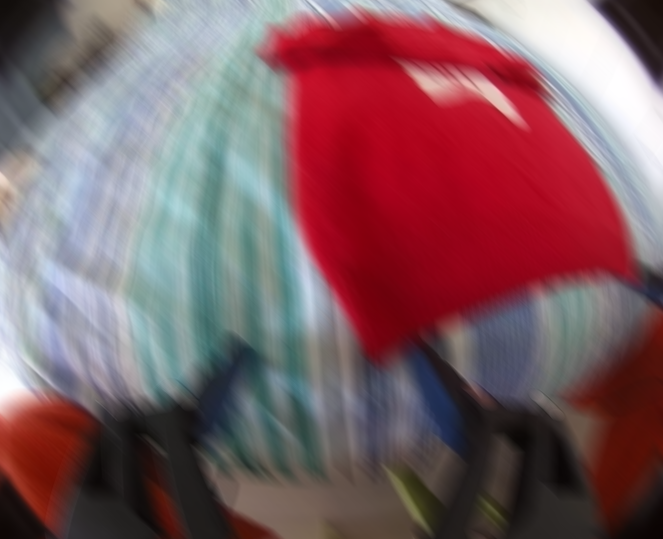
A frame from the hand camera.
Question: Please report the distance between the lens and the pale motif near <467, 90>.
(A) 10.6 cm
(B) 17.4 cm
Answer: (B) 17.4 cm

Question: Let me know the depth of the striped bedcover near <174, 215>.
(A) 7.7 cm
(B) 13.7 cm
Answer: (B) 13.7 cm

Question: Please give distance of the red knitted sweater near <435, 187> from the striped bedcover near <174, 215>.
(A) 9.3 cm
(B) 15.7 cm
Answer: (B) 15.7 cm

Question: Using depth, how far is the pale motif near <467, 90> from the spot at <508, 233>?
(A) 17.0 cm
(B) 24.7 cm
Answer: (A) 17.0 cm

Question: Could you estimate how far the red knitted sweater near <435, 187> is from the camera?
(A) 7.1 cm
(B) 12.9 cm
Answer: (B) 12.9 cm

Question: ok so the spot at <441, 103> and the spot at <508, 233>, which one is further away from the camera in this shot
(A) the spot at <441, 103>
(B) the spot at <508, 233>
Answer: (A) the spot at <441, 103>

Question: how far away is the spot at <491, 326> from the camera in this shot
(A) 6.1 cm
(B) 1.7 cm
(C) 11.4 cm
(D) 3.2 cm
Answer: (C) 11.4 cm

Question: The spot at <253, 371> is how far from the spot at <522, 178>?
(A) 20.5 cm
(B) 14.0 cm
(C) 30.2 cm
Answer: (A) 20.5 cm

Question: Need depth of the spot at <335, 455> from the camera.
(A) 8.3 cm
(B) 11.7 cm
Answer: (B) 11.7 cm

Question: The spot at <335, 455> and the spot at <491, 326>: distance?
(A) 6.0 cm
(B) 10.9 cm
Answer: (B) 10.9 cm

